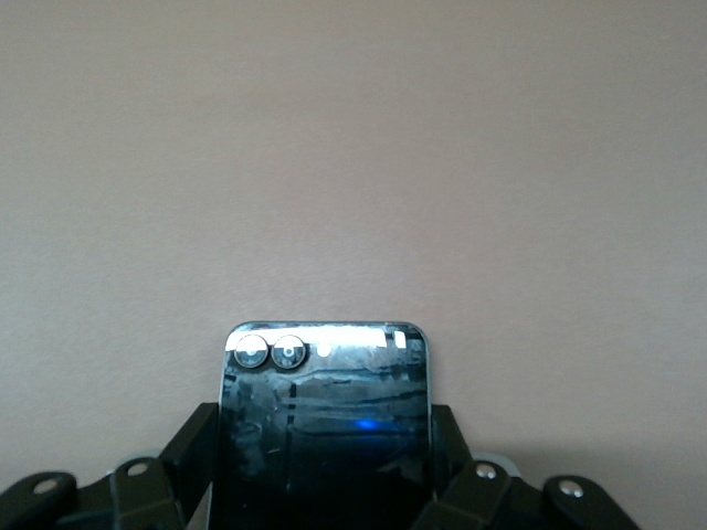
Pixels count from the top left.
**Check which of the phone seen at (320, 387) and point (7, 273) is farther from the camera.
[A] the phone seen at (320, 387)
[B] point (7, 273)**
B

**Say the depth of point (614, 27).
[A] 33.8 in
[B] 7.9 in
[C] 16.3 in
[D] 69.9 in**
B

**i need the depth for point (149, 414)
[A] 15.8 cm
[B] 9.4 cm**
A

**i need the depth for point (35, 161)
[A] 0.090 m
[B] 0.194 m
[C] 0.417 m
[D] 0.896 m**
B

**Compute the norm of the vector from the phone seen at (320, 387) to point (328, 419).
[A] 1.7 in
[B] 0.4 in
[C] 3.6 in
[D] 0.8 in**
B

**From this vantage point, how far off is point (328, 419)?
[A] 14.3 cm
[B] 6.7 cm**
A

